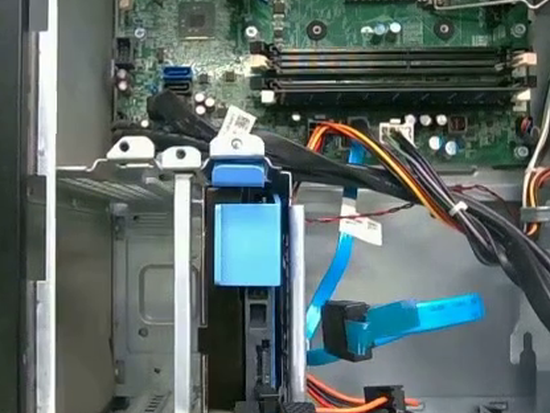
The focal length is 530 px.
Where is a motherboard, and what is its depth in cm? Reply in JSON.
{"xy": [286, 12], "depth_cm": 31.0}
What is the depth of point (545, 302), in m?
0.205
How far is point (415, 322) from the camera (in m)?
0.202
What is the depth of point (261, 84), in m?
0.292
